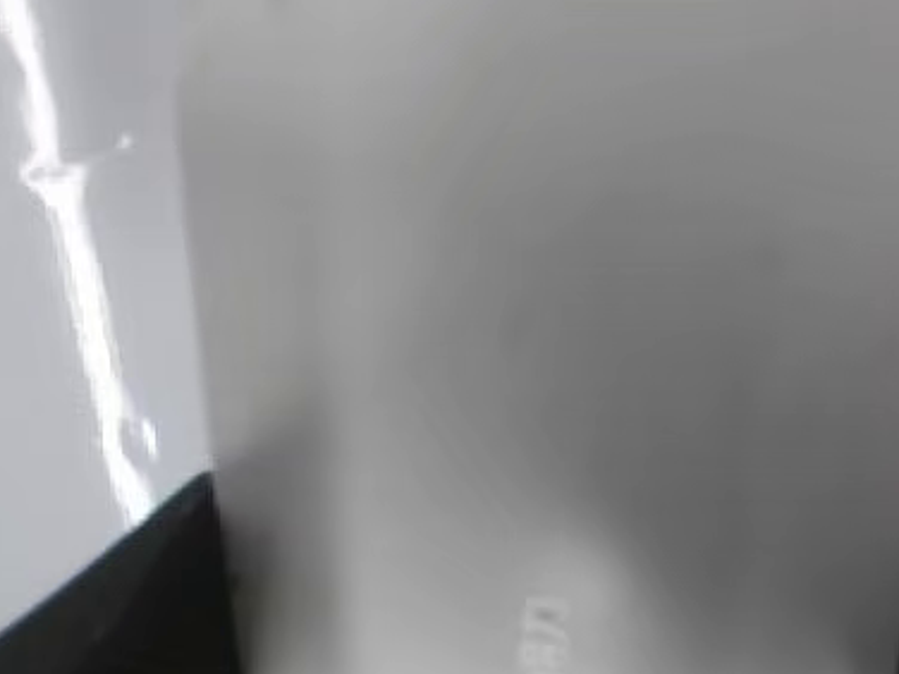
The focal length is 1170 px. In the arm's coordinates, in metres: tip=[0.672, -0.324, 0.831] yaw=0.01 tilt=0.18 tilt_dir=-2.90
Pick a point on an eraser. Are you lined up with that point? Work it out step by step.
Eraser: pixel (577, 388)
Going straight down, the gripper lands at: (558, 541)
Gap right in the image ≈ 0.003 m
Gap up in the image ≈ 0.025 m
Image right, in the arm's axes = (cos(yaw), sin(yaw)) = (cos(0.01), sin(0.01)) = (1.000, 0.010)
Image up, in the arm's axes = (-sin(yaw), cos(yaw)) = (-0.010, 1.000)
Move = gap right × image right + gap up × image up = 0.003 × (1.000, 0.010) + 0.025 × (-0.010, 1.000) = (0.003, 0.025) m
Target = tip + move = (0.672, -0.324) + (0.003, 0.025) = (0.675, -0.299) m
Length of the move = √(0.003² + 0.025²) = 0.025 m
Lined up (within 0.02 m)? 0.025 ≥ 0.02, so no
